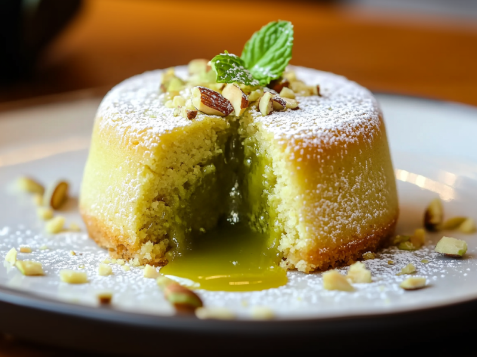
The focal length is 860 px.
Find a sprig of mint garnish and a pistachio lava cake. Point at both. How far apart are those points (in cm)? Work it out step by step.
Sprig of mint garnish: pixel (257, 57), depth ≈ 22.5 cm
Pistachio lava cake: pixel (239, 164), depth ≈ 21.4 cm
Difference in the image plane ≈ 2.9 cm
Depth difference = 22.5 − 21.4 = 1.1 cm
Straight-line distance = √(difference in the image plane² + depth difference²) = √(2.9² + 1.1²) = 3.1 cm
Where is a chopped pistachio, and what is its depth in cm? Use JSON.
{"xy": [214, 313], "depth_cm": 16.9}
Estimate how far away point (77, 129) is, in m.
0.277
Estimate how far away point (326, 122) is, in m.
0.201
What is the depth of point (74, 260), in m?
0.203
